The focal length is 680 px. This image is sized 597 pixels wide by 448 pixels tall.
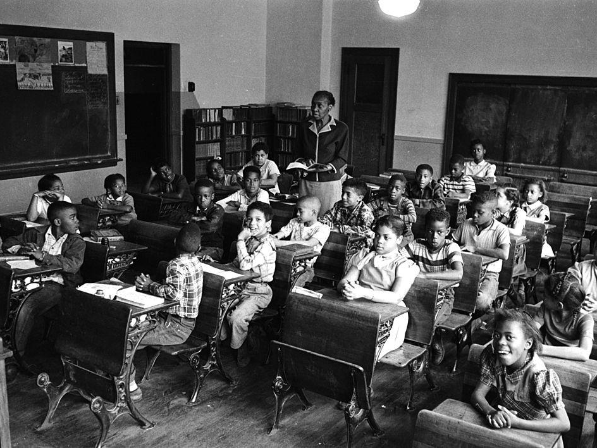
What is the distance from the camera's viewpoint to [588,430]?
3744 mm

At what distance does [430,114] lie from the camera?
34.3 feet

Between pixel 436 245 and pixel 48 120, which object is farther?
pixel 48 120

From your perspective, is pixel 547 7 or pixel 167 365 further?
pixel 547 7

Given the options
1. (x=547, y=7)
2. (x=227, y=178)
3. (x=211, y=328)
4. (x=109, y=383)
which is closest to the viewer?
(x=109, y=383)

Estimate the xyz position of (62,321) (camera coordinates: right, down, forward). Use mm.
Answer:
(-1231, 507, 3565)

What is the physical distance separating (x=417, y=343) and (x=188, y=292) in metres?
1.38

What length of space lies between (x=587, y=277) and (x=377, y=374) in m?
1.42

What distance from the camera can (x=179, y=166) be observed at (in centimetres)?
1028

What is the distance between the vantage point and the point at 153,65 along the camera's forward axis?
9834 millimetres

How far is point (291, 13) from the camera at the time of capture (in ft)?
36.7

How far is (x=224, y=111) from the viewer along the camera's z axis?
10.6 m

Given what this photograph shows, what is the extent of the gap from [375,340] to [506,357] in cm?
74

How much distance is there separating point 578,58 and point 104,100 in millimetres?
6332

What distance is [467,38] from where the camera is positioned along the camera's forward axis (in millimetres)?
9963

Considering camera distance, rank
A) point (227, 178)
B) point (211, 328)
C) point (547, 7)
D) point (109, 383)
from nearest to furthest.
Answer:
point (109, 383)
point (211, 328)
point (227, 178)
point (547, 7)

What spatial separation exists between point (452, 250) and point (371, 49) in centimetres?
702

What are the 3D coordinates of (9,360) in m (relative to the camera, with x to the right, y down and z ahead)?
(-1.79, 0.85, 4.23)

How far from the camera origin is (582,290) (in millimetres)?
3464

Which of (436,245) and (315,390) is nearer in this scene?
(315,390)

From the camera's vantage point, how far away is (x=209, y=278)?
13.0 ft

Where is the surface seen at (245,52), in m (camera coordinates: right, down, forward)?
(-0.87, -2.83, 11.23)

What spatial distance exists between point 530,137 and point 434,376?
20.2 ft
